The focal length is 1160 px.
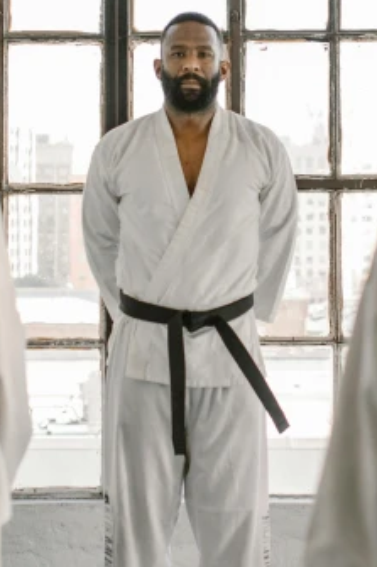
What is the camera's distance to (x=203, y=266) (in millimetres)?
2995

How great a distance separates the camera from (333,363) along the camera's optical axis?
3.74 meters

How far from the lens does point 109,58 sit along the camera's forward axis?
367cm

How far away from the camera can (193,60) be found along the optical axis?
122 inches

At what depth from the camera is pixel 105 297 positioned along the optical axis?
3318mm

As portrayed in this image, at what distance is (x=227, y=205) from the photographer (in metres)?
3.03

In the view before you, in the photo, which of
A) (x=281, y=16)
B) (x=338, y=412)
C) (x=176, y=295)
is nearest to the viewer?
(x=338, y=412)

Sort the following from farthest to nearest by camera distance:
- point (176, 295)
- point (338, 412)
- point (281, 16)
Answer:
point (281, 16) > point (176, 295) > point (338, 412)

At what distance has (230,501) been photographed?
303 cm

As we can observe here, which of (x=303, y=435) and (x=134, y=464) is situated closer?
(x=134, y=464)

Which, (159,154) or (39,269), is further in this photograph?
(39,269)

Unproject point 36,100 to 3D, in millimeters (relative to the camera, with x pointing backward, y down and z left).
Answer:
(-3704, -582, 485)

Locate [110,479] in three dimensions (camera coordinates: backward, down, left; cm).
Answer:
(-307, 52, 21)

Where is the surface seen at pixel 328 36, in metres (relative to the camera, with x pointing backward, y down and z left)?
(-3.71, -0.79, -0.45)

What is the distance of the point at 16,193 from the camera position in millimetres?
3713

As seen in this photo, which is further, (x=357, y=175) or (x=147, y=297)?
(x=357, y=175)

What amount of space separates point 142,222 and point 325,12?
1.12 meters

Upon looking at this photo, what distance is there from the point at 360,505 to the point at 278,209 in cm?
212

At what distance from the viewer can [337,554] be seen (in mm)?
1151

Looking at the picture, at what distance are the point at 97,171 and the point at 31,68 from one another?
2.20 feet

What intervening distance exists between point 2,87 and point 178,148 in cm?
82

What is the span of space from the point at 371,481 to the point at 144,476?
6.42 feet

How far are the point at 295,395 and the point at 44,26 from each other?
4.67ft
